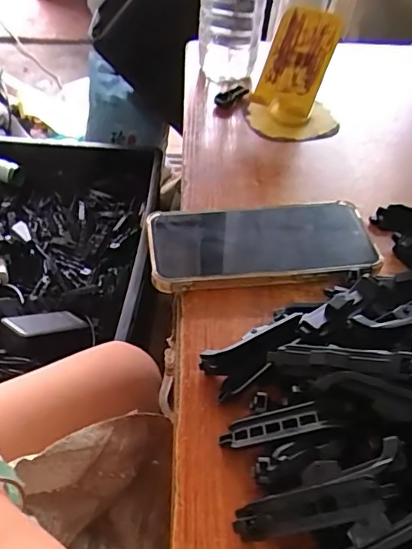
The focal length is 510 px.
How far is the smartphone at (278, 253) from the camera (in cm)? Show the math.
Opposite edges: (149, 254), (369, 233)
Physical size across the line of sight ≈ 16.7 cm
Apparent size = √((369 - 149)² + (254 - 233)²) = 221 px
Distance from the camera = focal length × physical size / apparent size = 510 × 16.7 / 221 = 38.5 cm
